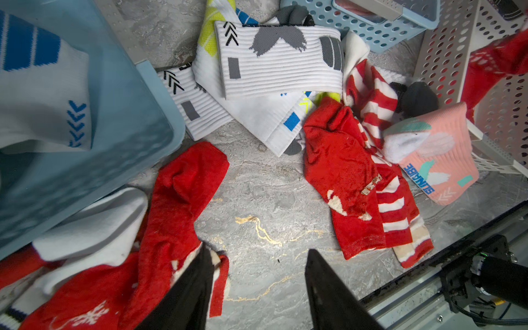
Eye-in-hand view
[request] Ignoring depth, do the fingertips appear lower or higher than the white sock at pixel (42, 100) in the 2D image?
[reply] lower
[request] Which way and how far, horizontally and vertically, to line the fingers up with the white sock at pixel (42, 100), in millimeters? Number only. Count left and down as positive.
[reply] (171, -59)
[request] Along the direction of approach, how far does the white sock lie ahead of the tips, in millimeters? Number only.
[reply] 86
